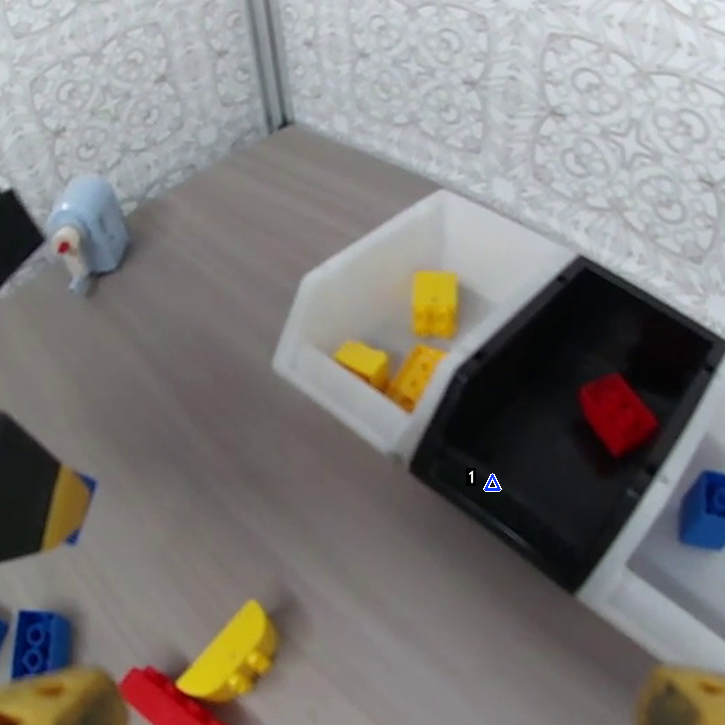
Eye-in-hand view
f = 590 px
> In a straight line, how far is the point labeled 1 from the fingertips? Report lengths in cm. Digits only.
23.1
